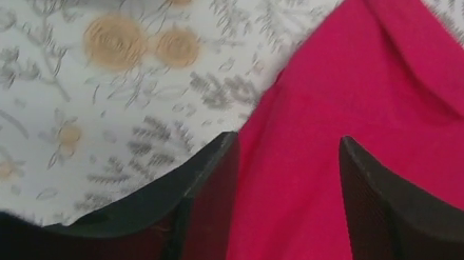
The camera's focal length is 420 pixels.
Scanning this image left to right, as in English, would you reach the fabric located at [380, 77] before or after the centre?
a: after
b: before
a: after
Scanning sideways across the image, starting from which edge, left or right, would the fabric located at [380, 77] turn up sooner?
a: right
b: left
a: right
